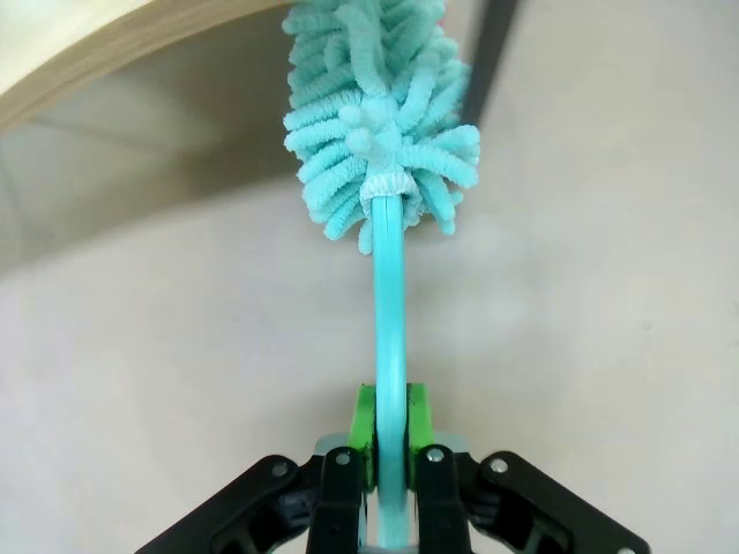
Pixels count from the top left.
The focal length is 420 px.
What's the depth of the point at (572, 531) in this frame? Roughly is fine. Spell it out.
seven centimetres
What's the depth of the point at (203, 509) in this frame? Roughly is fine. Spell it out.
eight centimetres
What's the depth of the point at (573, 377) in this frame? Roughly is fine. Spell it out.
twenty centimetres
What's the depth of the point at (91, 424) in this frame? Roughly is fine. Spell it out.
twenty-three centimetres
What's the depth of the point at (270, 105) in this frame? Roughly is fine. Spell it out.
twenty-two centimetres
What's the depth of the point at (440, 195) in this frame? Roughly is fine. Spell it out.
fourteen centimetres
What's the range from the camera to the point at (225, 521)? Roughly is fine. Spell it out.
eight centimetres
